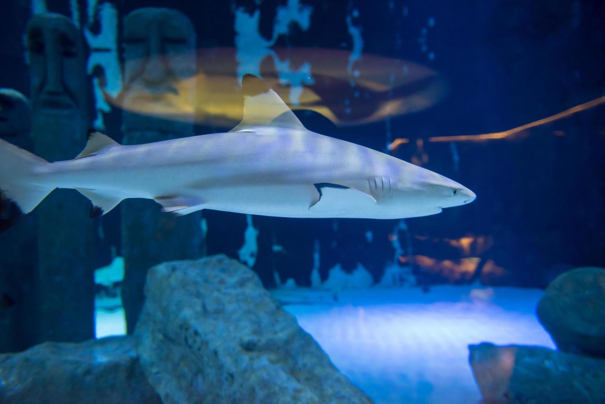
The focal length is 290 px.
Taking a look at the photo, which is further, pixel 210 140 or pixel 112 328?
pixel 112 328

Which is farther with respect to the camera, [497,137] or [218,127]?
[497,137]

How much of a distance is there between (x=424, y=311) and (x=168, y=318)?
4195 millimetres

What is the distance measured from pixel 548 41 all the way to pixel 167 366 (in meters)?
7.55

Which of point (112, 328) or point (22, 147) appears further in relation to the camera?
point (112, 328)

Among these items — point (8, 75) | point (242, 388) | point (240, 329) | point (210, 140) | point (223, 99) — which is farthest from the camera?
point (8, 75)

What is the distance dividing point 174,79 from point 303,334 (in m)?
3.47

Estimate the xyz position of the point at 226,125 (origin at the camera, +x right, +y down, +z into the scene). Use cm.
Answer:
(-126, -126, 482)

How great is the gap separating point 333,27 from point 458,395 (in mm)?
5435

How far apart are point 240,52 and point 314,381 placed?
15.8ft

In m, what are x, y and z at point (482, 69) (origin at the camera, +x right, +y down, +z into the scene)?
(3.43, -2.53, 5.55)

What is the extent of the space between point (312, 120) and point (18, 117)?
353 cm

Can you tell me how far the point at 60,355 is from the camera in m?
2.49

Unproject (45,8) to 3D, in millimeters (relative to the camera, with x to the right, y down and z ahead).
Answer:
(-4202, -3161, 4758)

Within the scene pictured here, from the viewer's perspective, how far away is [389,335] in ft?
13.6

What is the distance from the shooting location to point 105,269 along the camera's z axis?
20.3 feet

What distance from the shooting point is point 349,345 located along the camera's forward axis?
3.91 metres

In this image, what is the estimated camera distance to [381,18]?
5121 mm

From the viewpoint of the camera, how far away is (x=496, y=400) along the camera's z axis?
8.68ft

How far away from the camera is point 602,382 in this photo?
8.14 feet

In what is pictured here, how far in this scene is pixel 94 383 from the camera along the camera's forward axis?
7.68ft

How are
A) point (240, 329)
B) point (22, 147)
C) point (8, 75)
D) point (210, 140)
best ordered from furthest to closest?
point (8, 75) > point (22, 147) > point (240, 329) > point (210, 140)

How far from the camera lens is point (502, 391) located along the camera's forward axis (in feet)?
8.67
